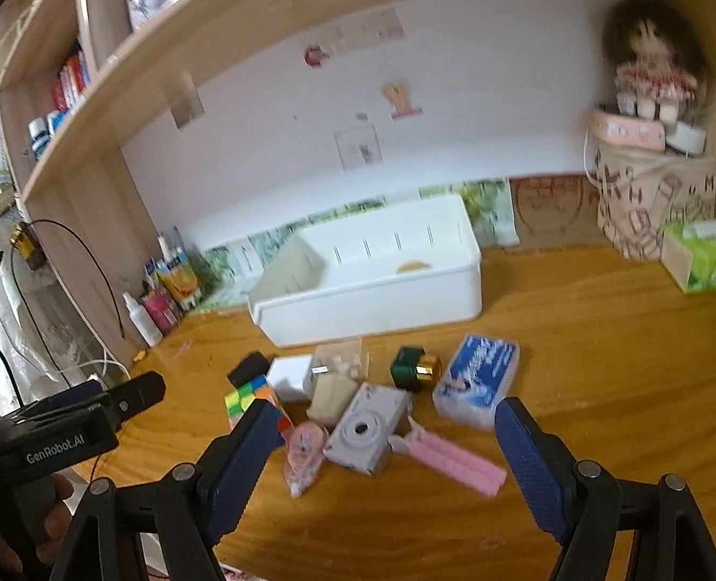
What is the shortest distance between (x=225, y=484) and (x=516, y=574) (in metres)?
0.219

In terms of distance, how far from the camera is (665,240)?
31.5 centimetres

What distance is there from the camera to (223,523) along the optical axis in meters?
0.063

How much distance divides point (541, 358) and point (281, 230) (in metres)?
0.525

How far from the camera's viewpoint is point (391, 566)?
0.184 metres

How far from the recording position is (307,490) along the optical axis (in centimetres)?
26.4

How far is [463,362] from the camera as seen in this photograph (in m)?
0.295

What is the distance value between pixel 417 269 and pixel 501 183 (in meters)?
0.208

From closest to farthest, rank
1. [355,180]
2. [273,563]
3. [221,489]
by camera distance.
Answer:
[221,489]
[273,563]
[355,180]

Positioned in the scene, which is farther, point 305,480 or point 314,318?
point 314,318

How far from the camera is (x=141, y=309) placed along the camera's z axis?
0.616 metres

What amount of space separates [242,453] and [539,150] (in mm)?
562

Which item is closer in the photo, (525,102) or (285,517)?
(285,517)

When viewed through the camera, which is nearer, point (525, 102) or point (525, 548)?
point (525, 548)

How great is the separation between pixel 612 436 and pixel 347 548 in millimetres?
245

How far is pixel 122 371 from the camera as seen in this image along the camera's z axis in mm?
582

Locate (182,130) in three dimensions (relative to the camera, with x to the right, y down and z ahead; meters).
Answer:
(-0.369, -0.336, 0.559)

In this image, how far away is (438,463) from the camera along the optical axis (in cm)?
23.2

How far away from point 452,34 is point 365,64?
0.481 ft

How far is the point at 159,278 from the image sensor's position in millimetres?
659

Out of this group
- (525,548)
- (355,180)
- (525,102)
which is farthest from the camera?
(355,180)

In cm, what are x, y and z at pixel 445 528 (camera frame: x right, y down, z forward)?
(6.3, 18.2, 19.8)

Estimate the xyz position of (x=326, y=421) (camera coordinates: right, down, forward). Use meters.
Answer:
(-0.033, 0.130, 0.311)
